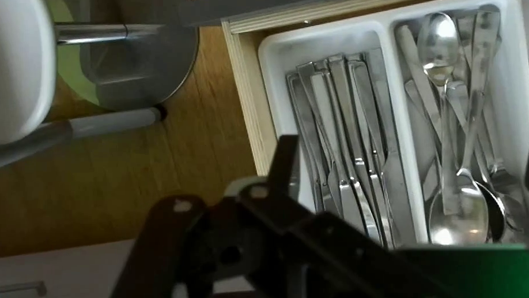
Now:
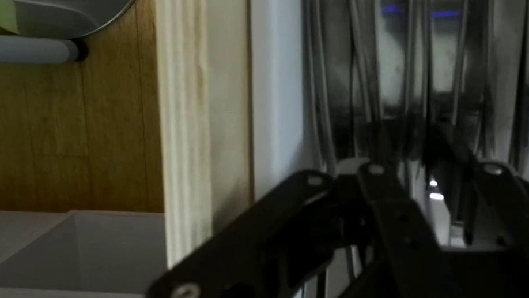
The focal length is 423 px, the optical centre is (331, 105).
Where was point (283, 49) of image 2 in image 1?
[284, 124]
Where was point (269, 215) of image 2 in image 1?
on the gripper
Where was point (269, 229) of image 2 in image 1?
on the gripper
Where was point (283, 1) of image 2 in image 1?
[281, 108]
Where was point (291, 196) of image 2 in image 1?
on the gripper
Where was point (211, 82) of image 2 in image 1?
[263, 145]
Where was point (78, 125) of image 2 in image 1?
[169, 167]
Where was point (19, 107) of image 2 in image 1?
[126, 162]
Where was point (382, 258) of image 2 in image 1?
on the gripper
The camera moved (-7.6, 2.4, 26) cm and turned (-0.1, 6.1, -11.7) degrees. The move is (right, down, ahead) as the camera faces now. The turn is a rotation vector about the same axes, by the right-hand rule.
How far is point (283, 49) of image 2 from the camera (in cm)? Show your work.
In image 1: (284, 124)
Lens distortion: small
Corrected for the turn = (284, 124) rotated by (0.1, -6.1, 11.7) degrees = (235, 109)
Disparity in y = 109 - 49 = 60 px
Pixels from centre = 109 - 105 = 4 px
Depth = (focal length * move down - pixels from centre * move ahead) / disparity = (423 * 2.4 - 4 * 26) / 60 = (1015.2 - 104) / 60 = 911.2 / 60 = 15.2 cm
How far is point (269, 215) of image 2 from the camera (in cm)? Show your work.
In image 1: it moves with the camera, so can't triangulate
Estimated depth ~ 10.4 cm
